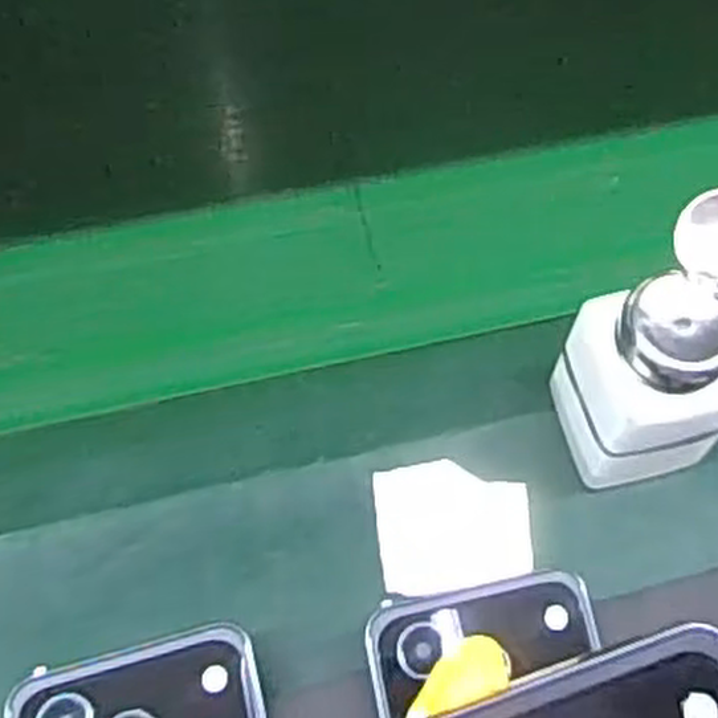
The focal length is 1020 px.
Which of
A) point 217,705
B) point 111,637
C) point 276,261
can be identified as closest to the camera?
point 217,705

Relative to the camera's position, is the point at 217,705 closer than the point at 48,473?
Yes

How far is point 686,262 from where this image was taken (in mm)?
337

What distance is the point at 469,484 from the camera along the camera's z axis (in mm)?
404

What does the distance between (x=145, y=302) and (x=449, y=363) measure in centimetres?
13.2

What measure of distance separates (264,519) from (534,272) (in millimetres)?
165

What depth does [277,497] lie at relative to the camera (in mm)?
413

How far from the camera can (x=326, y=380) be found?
17.08 inches

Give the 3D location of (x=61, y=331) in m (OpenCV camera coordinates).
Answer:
(-0.123, -0.013, 0.443)

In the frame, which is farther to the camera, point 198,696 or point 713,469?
point 713,469

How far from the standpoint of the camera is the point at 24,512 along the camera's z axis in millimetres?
417

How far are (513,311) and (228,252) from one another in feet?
0.425

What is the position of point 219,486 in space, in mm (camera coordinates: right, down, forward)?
(-53, 49, 414)

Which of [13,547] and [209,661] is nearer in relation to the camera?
[209,661]

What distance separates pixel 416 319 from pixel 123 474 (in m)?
0.137

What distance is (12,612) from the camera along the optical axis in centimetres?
39.2

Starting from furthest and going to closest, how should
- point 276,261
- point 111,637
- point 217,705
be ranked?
1. point 276,261
2. point 111,637
3. point 217,705

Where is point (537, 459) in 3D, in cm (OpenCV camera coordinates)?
(7.3, 4.0, 41.8)

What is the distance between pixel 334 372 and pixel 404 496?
6.2cm

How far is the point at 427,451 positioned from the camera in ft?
1.374

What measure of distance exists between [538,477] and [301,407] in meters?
0.101

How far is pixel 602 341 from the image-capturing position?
13.98 inches

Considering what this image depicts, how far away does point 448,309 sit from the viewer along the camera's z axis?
0.457m
